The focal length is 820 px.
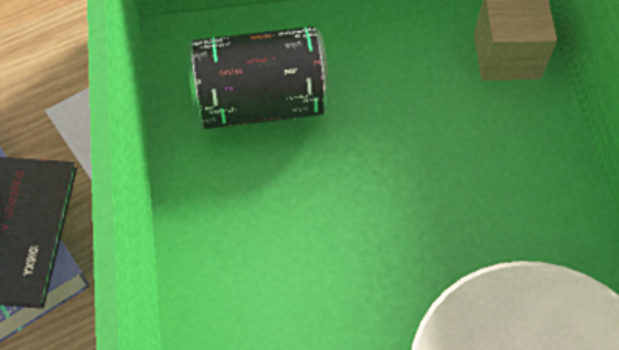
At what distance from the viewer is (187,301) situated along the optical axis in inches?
24.73

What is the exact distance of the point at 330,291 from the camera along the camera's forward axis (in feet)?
2.08

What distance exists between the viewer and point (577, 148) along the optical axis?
698 mm

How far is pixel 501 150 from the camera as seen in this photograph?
697 millimetres

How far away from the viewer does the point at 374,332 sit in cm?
61.7

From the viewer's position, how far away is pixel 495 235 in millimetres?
657
